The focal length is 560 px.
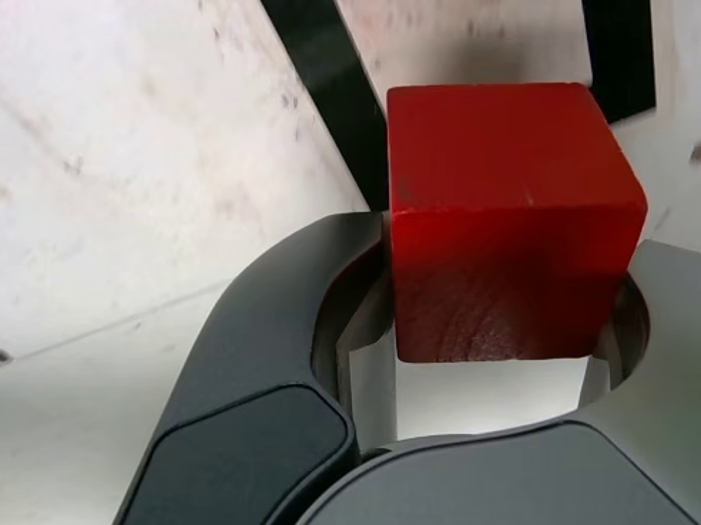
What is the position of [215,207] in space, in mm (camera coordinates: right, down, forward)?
(-44, -18, 187)

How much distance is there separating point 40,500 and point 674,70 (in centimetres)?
34.7

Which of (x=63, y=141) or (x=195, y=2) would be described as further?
(x=63, y=141)

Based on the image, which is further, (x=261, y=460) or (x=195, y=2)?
(x=195, y=2)

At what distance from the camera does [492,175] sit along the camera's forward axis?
90mm

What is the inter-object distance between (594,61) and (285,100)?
0.300ft

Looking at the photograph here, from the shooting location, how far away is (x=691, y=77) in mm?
167

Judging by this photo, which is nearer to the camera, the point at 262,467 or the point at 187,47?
the point at 262,467

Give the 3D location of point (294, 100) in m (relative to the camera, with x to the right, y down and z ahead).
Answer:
(-0.016, -0.047, 0.165)

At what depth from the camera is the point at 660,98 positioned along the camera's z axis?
17.1 centimetres

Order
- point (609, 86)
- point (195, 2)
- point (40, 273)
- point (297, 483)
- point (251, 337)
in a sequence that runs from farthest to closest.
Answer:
point (40, 273)
point (609, 86)
point (195, 2)
point (251, 337)
point (297, 483)

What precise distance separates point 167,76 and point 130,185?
39 millimetres

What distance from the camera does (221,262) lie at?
20.2 centimetres

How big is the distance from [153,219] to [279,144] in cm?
5.1

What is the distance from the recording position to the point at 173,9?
0.147 metres

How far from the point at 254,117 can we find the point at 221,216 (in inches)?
1.51

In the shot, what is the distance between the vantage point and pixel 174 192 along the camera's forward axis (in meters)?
0.182

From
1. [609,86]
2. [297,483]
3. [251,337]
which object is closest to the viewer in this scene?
[297,483]

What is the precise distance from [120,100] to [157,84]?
0.012 meters

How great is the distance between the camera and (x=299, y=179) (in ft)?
0.597

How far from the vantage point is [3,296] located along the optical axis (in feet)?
0.672

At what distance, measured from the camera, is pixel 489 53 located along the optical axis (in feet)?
0.522

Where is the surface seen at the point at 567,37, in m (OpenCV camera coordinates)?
(0.062, -0.064, 0.157)
